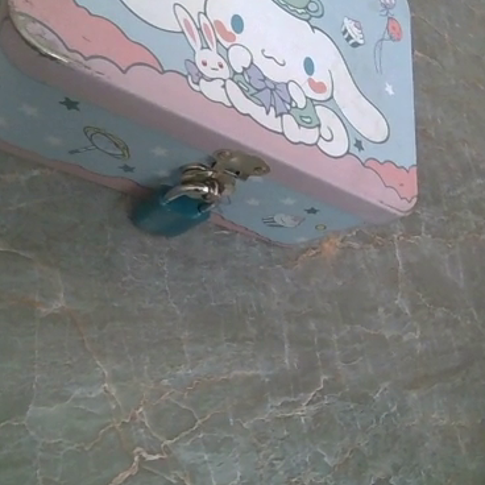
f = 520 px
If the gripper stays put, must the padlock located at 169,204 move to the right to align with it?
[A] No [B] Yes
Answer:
B
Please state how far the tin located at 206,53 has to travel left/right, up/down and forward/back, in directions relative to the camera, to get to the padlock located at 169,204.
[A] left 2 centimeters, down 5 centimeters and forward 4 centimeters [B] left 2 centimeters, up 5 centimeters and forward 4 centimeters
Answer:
A
